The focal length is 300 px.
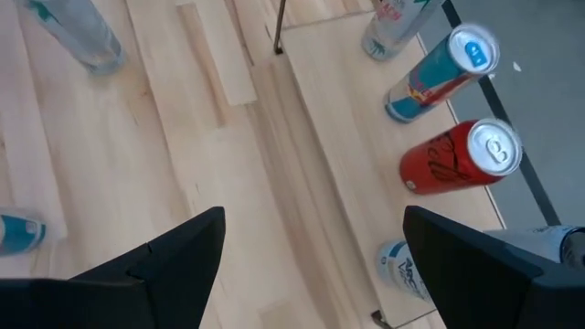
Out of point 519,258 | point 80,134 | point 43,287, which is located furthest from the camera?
point 80,134

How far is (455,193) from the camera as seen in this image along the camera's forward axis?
38.9 cm

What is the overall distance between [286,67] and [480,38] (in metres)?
0.25

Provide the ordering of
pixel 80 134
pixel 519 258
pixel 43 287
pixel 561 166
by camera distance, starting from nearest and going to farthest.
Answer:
pixel 43 287 < pixel 519 258 < pixel 80 134 < pixel 561 166

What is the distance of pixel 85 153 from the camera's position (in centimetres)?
37.4

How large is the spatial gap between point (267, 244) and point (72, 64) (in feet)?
1.17

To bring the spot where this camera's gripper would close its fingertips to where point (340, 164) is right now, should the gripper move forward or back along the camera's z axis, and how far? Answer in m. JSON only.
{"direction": "forward", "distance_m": 0.267}

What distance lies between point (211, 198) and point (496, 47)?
35.3cm

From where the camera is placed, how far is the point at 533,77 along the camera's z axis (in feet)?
5.10

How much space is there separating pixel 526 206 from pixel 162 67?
167.0 centimetres

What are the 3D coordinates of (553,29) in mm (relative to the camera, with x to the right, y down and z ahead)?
(1472, -763, 1641)

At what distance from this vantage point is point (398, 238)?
36.6 cm

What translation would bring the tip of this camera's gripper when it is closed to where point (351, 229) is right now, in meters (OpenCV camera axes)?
(0.066, 0.060, 0.258)

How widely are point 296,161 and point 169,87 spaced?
0.668ft

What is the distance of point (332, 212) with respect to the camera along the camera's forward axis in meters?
0.41

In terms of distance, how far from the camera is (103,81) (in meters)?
0.40

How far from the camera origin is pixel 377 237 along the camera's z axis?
1.191 ft

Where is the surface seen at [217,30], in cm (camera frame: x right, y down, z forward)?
(-10.7, -20.1, 43.7)

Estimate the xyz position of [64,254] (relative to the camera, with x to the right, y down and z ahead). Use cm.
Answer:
(-26.7, 10.4, 34.8)

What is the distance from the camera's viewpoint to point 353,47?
0.41m

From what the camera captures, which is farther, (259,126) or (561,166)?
(561,166)

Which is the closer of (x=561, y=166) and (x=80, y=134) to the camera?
(x=80, y=134)

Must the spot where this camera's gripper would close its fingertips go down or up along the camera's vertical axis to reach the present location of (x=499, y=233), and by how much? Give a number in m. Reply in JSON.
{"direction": "down", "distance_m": 0.047}

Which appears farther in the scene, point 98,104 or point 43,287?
point 98,104

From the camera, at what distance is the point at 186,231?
82 millimetres

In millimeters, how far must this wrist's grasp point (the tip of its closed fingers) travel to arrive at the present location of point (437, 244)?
40

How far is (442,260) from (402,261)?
0.23 m
